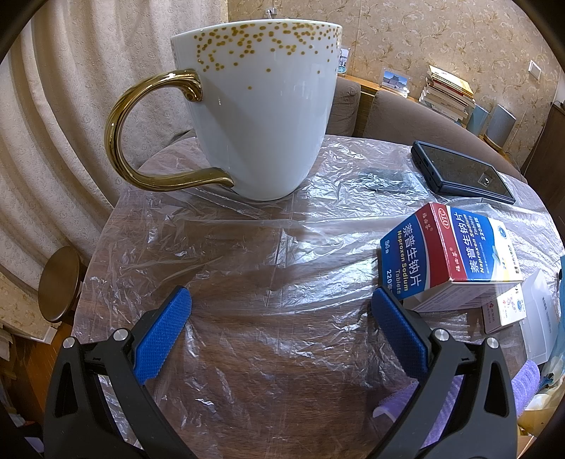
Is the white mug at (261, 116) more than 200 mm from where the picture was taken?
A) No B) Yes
A

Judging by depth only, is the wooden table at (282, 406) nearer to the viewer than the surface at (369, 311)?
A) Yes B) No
A

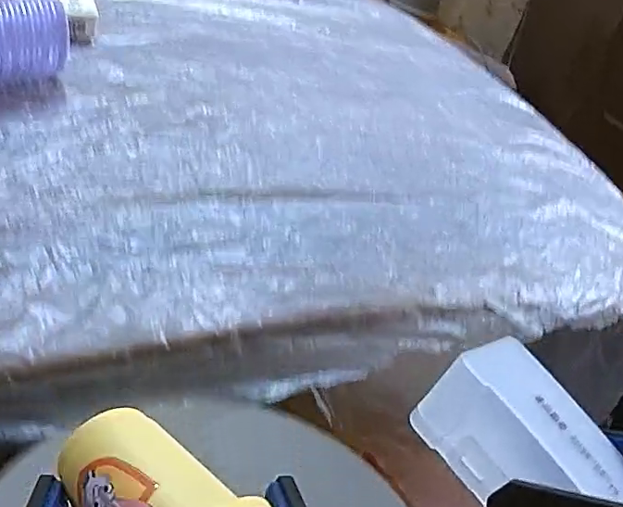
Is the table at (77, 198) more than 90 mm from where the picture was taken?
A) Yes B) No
A

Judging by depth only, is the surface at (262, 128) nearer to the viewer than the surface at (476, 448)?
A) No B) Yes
A

